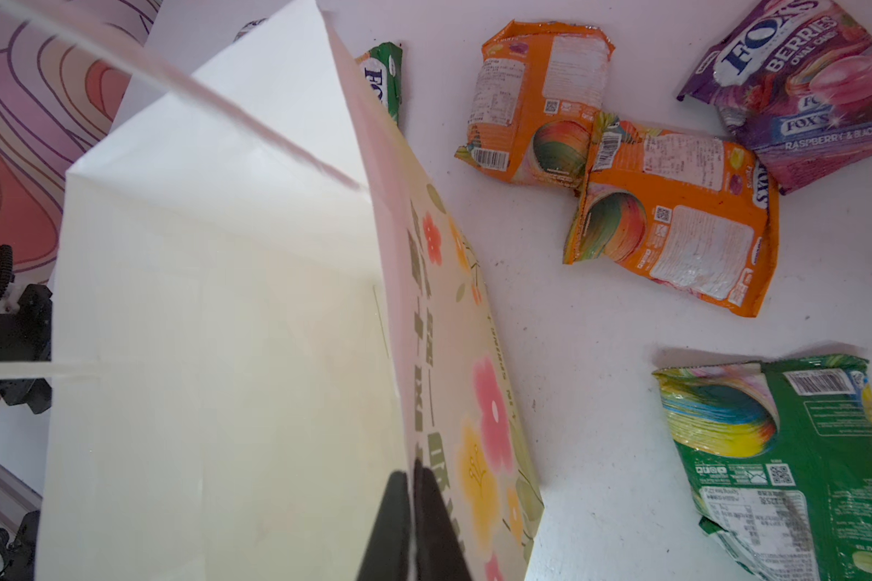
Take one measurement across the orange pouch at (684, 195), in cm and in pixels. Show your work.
Actual size ≈ 12.0 cm
Edge pixels: (664, 284), (698, 136)
Size in the image = √((698 − 664)² + (284 − 136)²) = 152 px
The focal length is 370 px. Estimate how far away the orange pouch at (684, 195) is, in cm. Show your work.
Distance = focal length × actual size / size in the image = 370 × 12.0 / 152 = 29.2 cm
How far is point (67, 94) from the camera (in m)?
0.57
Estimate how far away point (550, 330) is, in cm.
33.1
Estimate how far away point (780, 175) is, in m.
0.28
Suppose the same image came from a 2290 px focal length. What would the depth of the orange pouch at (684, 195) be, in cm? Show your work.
Distance = focal length × actual size / size in the image = 2290 × 12.0 / 152 = 180.8 cm
